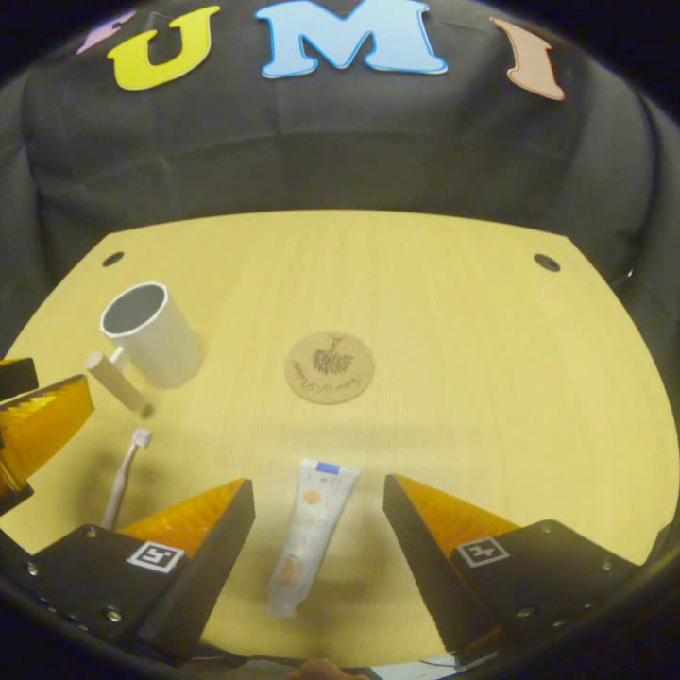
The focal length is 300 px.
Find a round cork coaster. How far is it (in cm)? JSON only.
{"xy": [328, 366], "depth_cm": 31.8}
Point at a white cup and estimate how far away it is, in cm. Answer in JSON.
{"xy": [143, 310], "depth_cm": 28.0}
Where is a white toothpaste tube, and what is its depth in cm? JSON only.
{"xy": [328, 480], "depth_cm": 22.1}
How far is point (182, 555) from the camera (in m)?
0.065
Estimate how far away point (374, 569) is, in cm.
17.6
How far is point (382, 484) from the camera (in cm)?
22.9
